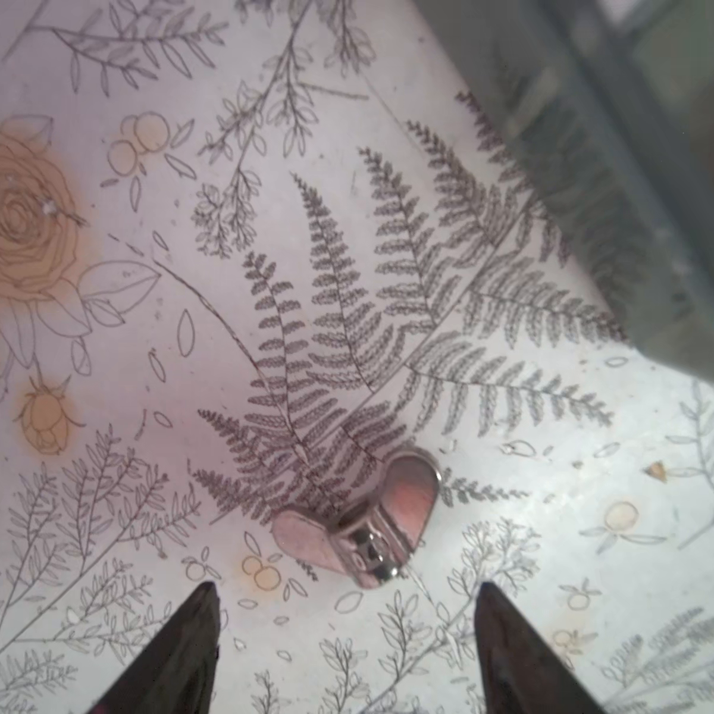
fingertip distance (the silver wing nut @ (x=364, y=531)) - 2.1cm
